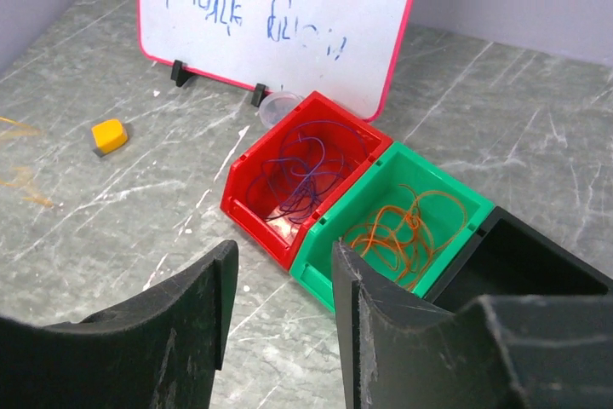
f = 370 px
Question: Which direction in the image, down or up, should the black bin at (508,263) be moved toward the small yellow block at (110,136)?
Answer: up

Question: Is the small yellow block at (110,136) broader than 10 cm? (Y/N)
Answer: N

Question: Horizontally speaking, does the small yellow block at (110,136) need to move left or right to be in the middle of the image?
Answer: right

